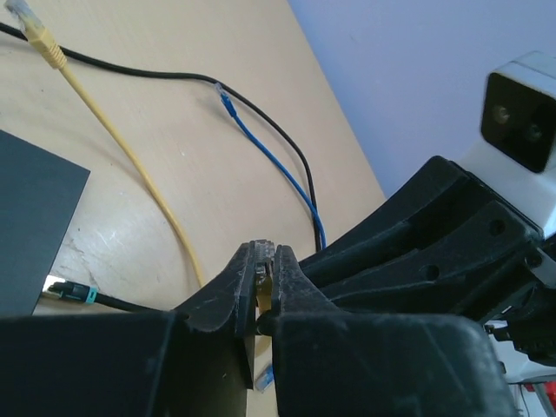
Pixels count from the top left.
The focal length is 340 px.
Q: Depth check: which is nearer the camera, the surface at (388, 71) or the surface at (493, 246)?
A: The surface at (493, 246).
Q: camera to the surface at (420, 183) distance pls
No need to be exact.
A: 18 centimetres.
Q: Which one is more distant from the lens: the surface at (325, 115) or the surface at (109, 156)?
A: The surface at (325, 115).
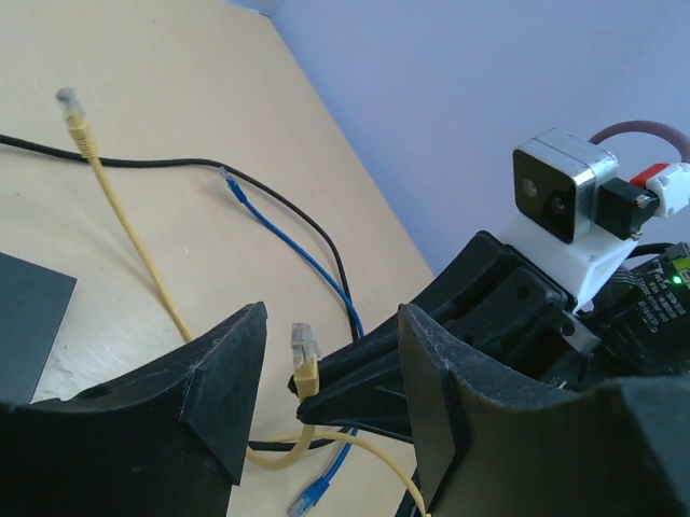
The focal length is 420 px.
Q: Depth check: which is nearer the camera, the surface at (69, 156) or the surface at (493, 263)?
A: The surface at (493, 263).
Q: camera to the surface at (141, 171) distance pls
No need to be exact.
A: 39 centimetres.
Q: Which one is more distant from the lens: the surface at (536, 162) or the surface at (124, 131)?
A: The surface at (124, 131).
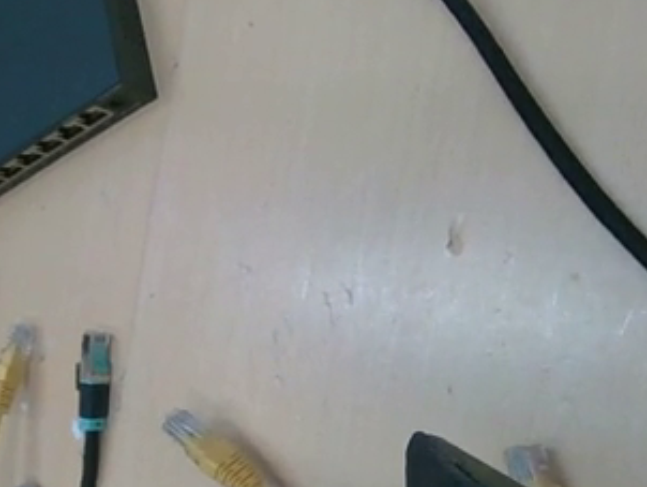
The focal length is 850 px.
Q: Depth check: which is nearer the camera, the surface at (33, 372) or the surface at (401, 378)?
A: The surface at (401, 378).
Q: camera to the surface at (200, 211) distance pls
No need to be exact.
A: 35 centimetres.
Q: Which one is more distant from the lens: the surface at (326, 121) or the surface at (558, 436)?
A: The surface at (326, 121).
